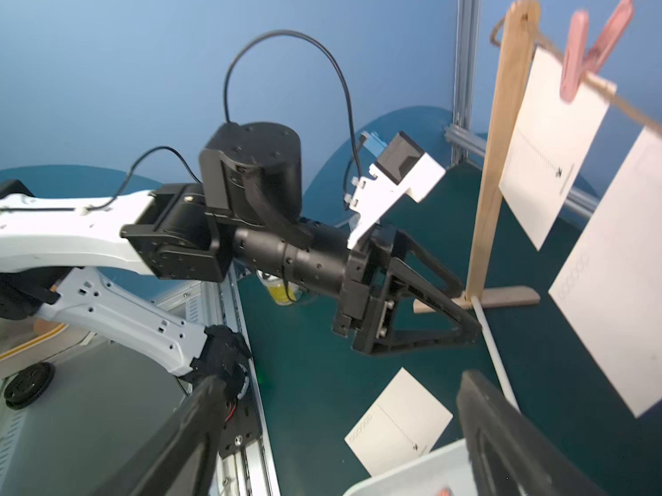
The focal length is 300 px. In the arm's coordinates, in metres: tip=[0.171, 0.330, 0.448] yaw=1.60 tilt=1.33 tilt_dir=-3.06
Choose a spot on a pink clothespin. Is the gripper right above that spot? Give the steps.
Pink clothespin: pixel (578, 64)
Going straight down, the gripper lands: below the picture
Offset right in the picture ≈ 0.175 m
Offset up in the picture ≈ 0.189 m
Picture right, in the arm's axes = (cos(yaw), sin(yaw)) = (cos(1.60), sin(1.60)) = (-0.029, 1.000)
Picture up, in the arm's axes = (-sin(yaw), cos(yaw)) = (-1.000, -0.029)
Move = offset right × picture right + offset up × picture up = 0.175 × (-0.029, 1.000) + 0.189 × (-1.000, -0.029) = (-0.194, 0.170) m
Goal = tip + move = (0.171, 0.330) + (-0.194, 0.170) = (-0.023, 0.500) m
Length of the move = √((-0.194)² + 0.170²) = 0.258 m
Lined up (within 0.02 m)? 0.258 ≥ 0.02, so no
